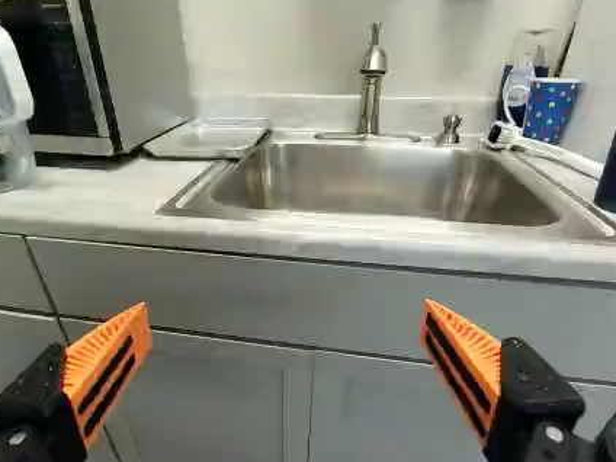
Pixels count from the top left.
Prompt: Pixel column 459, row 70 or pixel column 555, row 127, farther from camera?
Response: Pixel column 459, row 70.

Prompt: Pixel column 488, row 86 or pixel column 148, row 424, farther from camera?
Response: Pixel column 488, row 86.

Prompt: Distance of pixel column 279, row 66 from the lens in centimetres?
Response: Around 91.9 centimeters.

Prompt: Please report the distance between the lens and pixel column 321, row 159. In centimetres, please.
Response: Around 85.9 centimeters.

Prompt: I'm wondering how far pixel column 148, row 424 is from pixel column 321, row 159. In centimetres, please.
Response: Around 71.7 centimeters.

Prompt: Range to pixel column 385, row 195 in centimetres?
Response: Around 87.2 centimeters.

